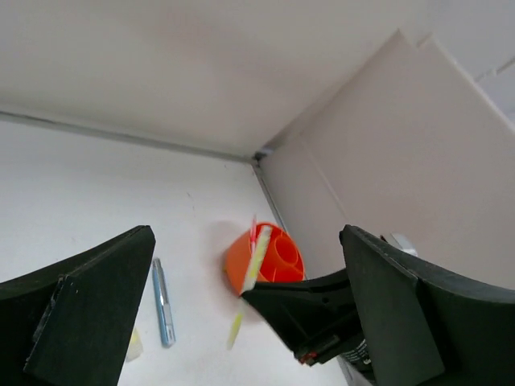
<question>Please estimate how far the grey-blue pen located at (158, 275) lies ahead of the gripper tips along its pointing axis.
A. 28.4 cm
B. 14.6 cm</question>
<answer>B. 14.6 cm</answer>
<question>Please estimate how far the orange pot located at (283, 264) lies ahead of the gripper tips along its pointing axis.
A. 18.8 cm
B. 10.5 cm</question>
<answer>A. 18.8 cm</answer>
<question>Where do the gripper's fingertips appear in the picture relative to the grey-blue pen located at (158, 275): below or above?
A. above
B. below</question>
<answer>A. above</answer>
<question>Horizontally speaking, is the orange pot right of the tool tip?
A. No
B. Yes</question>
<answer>B. Yes</answer>
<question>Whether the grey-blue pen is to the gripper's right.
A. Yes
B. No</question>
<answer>B. No</answer>
